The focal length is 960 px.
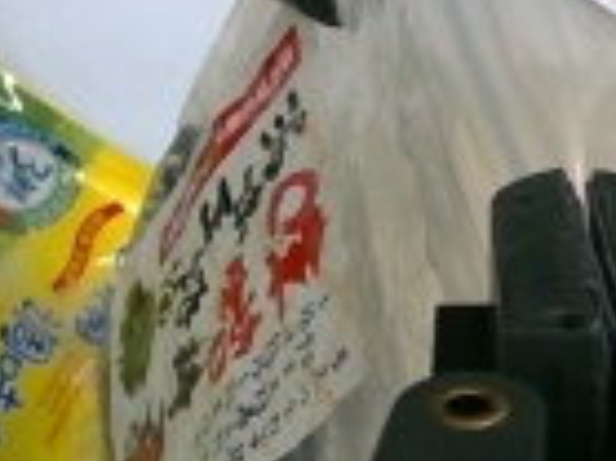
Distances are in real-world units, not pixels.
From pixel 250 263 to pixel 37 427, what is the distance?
0.535 feet

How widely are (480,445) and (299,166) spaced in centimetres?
12.8

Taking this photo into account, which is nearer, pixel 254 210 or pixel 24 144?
pixel 254 210

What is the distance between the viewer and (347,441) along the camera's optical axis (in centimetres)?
15.9

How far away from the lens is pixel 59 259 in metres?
0.358

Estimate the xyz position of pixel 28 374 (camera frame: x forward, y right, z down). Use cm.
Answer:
(34.1, -8.9, 4.7)

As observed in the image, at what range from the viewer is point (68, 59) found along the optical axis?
409 millimetres

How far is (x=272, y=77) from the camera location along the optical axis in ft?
0.686

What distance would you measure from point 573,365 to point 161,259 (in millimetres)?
182

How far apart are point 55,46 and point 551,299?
35.9cm

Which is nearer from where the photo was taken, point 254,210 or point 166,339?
point 254,210

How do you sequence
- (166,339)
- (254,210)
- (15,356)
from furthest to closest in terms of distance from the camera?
1. (15,356)
2. (166,339)
3. (254,210)

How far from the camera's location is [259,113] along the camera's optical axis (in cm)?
21.2

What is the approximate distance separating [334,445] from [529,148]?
0.064 meters

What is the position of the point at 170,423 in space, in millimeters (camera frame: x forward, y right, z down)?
(226, -29, 43)

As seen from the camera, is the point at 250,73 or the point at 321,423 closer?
the point at 321,423

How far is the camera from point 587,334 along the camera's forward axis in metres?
0.077

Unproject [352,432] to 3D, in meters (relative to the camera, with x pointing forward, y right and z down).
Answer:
(0.159, 0.008, 0.033)

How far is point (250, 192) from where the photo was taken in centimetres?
21.0

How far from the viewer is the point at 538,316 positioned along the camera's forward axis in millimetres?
80

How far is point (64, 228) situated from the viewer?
36.0 centimetres

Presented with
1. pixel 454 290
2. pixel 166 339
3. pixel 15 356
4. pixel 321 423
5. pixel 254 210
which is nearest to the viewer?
pixel 454 290
